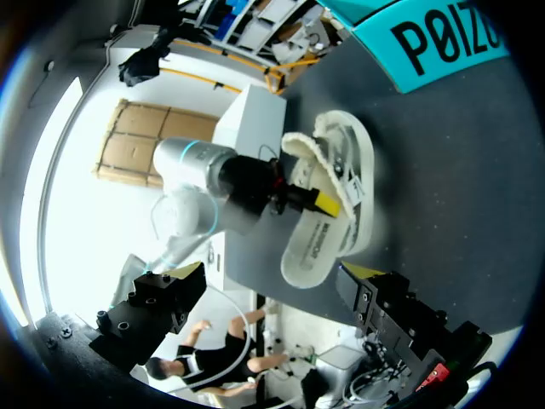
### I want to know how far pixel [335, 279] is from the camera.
approx. 29.3cm

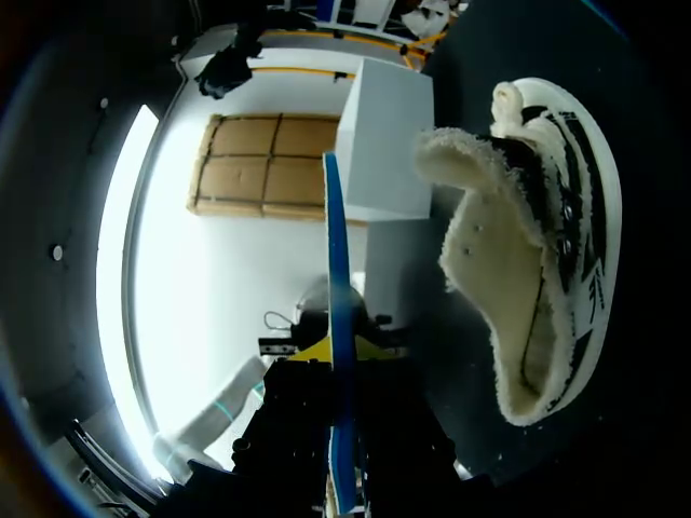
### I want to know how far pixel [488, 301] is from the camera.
approx. 12.9cm

